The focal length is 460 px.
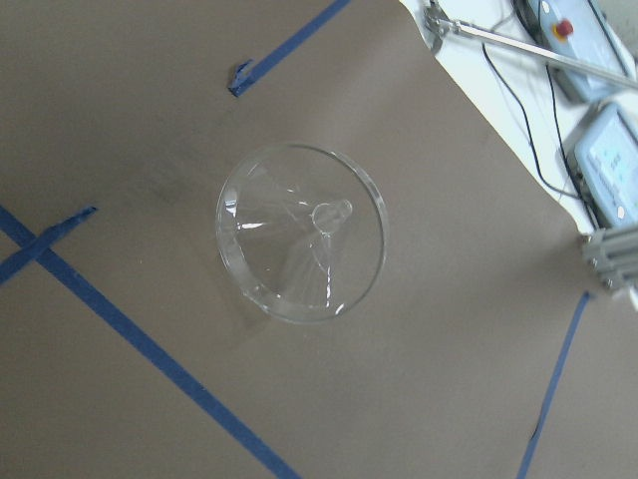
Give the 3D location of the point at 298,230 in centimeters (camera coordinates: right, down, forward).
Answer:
(-1.6, -0.9, 35.2)

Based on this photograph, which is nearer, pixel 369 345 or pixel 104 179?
pixel 104 179

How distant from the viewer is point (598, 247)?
0.508 metres

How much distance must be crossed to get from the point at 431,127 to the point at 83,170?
0.314 meters

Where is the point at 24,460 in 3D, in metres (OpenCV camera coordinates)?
(-0.151, 0.112, 0.235)

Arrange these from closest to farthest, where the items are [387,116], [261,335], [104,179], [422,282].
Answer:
[104,179]
[261,335]
[422,282]
[387,116]

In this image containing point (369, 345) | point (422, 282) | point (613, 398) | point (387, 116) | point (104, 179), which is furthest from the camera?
point (613, 398)

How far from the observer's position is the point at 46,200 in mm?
272

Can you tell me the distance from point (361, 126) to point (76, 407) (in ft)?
0.990

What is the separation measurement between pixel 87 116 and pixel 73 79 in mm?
27

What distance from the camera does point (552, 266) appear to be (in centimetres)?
49.1

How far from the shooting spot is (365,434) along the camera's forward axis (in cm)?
33.3

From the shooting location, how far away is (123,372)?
0.878 ft

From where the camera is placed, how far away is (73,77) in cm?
29.9

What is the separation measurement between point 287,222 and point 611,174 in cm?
66.0

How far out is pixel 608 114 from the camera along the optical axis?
2.635 ft

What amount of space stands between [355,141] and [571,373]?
0.318 meters

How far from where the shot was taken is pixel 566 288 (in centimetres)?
49.5

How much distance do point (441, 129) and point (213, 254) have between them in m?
0.271

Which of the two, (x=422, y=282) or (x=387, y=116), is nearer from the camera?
(x=422, y=282)

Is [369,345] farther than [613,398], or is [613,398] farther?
[613,398]

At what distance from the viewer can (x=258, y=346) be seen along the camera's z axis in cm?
31.1

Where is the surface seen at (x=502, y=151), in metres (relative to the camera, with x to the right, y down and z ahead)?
(0.199, -0.097, 0.500)
